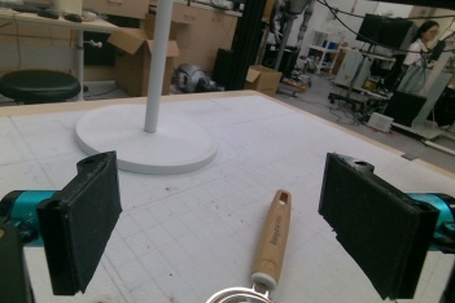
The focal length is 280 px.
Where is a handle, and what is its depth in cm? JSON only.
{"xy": [272, 242], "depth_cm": 24.8}
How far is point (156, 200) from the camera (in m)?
0.303
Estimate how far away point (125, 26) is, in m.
2.558
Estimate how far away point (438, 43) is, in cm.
304.5
